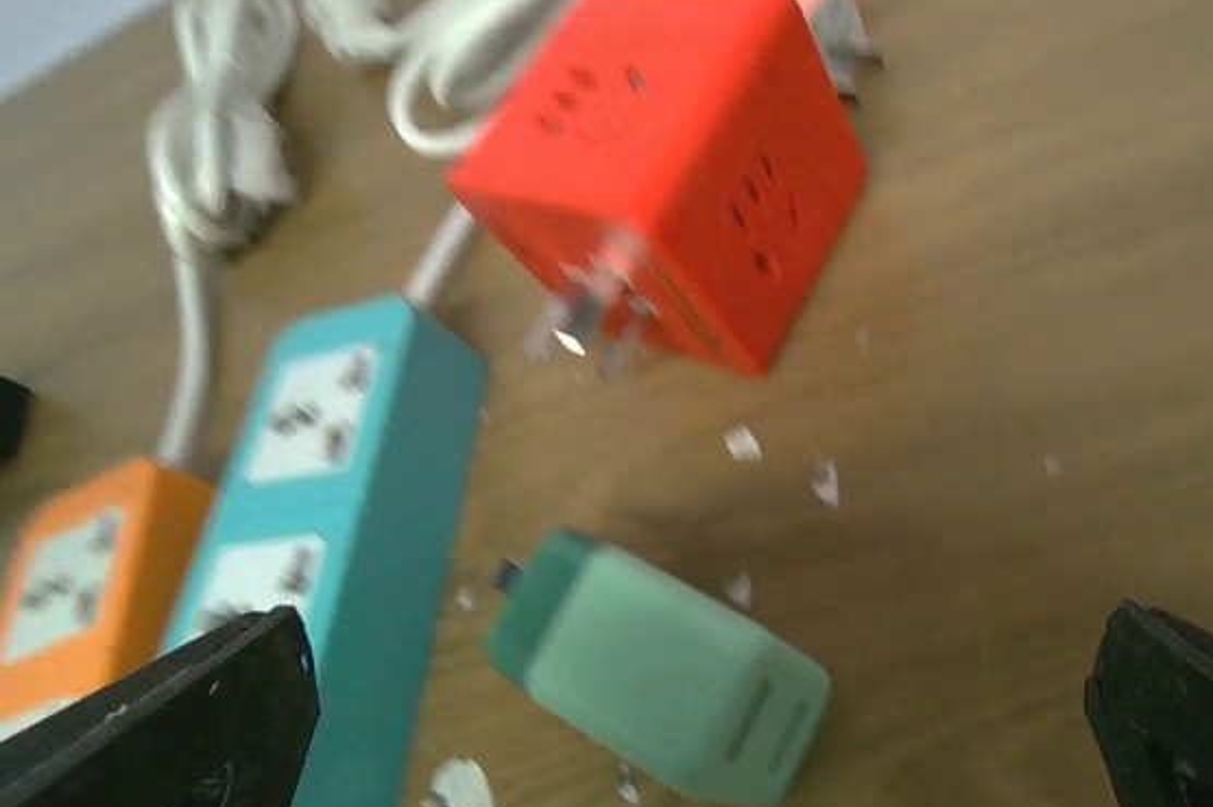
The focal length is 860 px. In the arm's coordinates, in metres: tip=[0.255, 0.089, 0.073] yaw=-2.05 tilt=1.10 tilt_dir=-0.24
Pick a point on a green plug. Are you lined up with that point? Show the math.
Green plug: pixel (657, 670)
Where the gripper would land if lowered vertically: (870, 754)
Error right in the picture ≈ -0.018 m
Error up in the picture ≈ 0.006 m
Picture right, in the arm's axes = (cos(yaw), sin(yaw)) = (cos(-2.05), sin(-2.05)) = (-0.461, -0.887)
Picture up, in the arm's axes = (-sin(yaw), cos(yaw)) = (0.887, -0.461)
Move = error right × picture right + error up × picture up = -0.018 × (-0.461, -0.887) + 0.006 × (0.887, -0.461) = (0.014, 0.013) m
Target = tip + move = (0.255, 0.089) + (0.014, 0.013) = (0.269, 0.102) m
Distance to move = √(0.014² + 0.013²) = 0.019 m
Lined up (within 0.02 m)? 0.019 < 0.02, so yes
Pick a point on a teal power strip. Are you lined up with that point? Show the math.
Teal power strip: pixel (337, 513)
Where the gripper would land if lowered vertically: (870, 754)
Error right in the picture ≈ -0.103 m
Error up in the picture ≈ 0.051 m
Picture right, in the arm's axes = (cos(yaw), sin(yaw)) = (cos(-2.05), sin(-2.05)) = (-0.461, -0.887)
Picture up, in the arm's axes = (-sin(yaw), cos(yaw)) = (0.887, -0.461)
Move = error right × picture right + error up × picture up = -0.103 × (-0.461, -0.887) + 0.051 × (0.887, -0.461) = (0.093, 0.068) m
Target = tip + move = (0.255, 0.089) + (0.093, 0.068) = (0.348, 0.157) m
Distance to move = √(0.093² + 0.068²) = 0.115 m
Lined up (within 0.02 m)? 0.115 ≥ 0.02, so no
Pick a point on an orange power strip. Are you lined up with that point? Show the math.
Orange power strip: pixel (103, 552)
Where the gripper would land if lowered vertically: (870, 754)
Error right in the picture ≈ -0.183 m
Error up in the picture ≈ 0.056 m
Picture right, in the arm's axes = (cos(yaw), sin(yaw)) = (cos(-2.05), sin(-2.05)) = (-0.461, -0.887)
Picture up, in the arm's axes = (-sin(yaw), cos(yaw)) = (0.887, -0.461)
Move = error right × picture right + error up × picture up = -0.183 × (-0.461, -0.887) + 0.056 × (0.887, -0.461) = (0.134, 0.137) m
Target = tip + move = (0.255, 0.089) + (0.134, 0.137) = (0.389, 0.226) m
Distance to move = √(0.134² + 0.137²) = 0.192 m
Lined up (within 0.02 m)? 0.192 ≥ 0.02, so no
